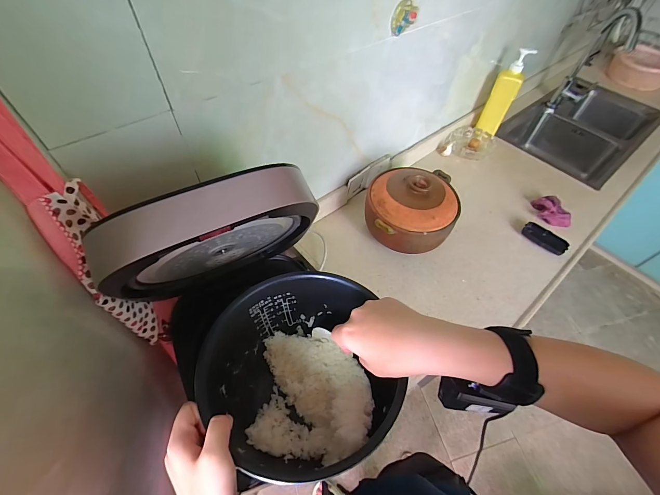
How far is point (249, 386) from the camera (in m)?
0.339
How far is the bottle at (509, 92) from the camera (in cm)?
101.0
